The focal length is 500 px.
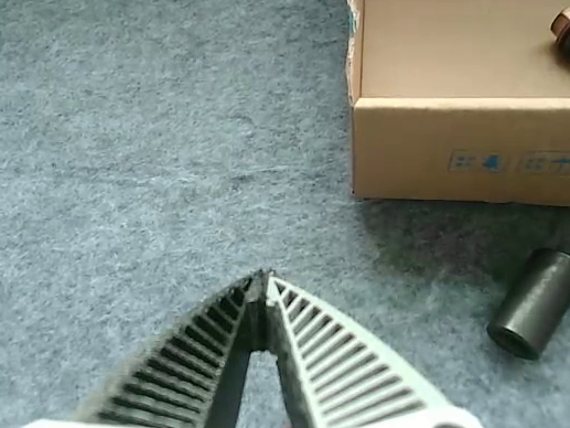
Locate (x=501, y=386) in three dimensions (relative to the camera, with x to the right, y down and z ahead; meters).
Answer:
(0.071, 0.056, 0.162)

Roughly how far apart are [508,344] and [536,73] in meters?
0.125

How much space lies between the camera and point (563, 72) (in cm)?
21.6

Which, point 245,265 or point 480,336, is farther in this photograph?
point 245,265

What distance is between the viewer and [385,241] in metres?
0.192

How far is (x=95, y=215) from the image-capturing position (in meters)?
0.218

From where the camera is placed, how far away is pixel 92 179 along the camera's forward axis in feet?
0.748

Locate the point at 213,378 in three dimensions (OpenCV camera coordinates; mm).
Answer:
(-13, 30, 92)

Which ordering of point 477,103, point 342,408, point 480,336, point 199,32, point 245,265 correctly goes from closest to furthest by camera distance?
point 342,408 → point 477,103 → point 480,336 → point 245,265 → point 199,32

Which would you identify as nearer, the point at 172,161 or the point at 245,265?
the point at 245,265

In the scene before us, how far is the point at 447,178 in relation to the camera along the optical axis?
0.569 feet

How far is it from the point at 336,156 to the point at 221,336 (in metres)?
0.126

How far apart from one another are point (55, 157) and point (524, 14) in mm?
233

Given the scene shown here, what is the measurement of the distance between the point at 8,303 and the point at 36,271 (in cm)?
1.6

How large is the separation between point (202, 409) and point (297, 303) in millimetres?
35

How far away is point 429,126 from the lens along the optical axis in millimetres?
152

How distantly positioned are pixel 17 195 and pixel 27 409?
9.7 centimetres

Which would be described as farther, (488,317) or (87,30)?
(87,30)

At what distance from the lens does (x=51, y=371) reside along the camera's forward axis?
187mm

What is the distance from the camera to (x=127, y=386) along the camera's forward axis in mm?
88

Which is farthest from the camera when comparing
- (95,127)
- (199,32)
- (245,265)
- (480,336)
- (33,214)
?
(199,32)

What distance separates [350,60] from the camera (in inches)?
6.45

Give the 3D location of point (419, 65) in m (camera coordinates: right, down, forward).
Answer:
(0.062, -0.069, 0.229)
